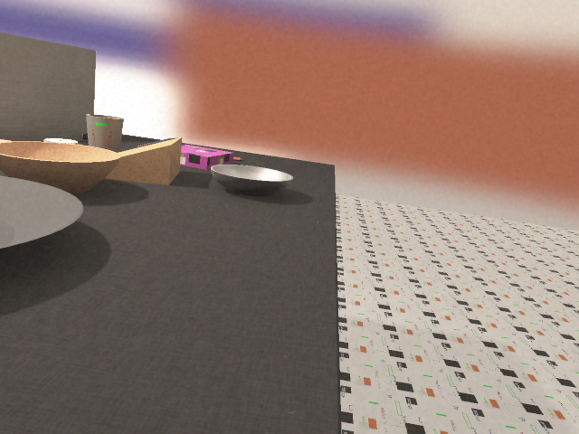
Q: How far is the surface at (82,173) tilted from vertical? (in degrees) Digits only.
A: 33
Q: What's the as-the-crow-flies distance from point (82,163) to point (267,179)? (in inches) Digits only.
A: 12
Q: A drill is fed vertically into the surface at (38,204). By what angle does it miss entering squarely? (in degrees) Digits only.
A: 28
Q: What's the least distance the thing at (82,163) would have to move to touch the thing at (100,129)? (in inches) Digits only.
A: 6
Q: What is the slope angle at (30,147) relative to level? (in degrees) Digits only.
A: 65
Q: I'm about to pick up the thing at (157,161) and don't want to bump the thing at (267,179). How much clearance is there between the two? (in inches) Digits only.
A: 2
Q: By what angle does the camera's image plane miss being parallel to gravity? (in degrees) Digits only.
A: 14
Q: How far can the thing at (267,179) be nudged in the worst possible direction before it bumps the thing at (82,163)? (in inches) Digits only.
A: 5
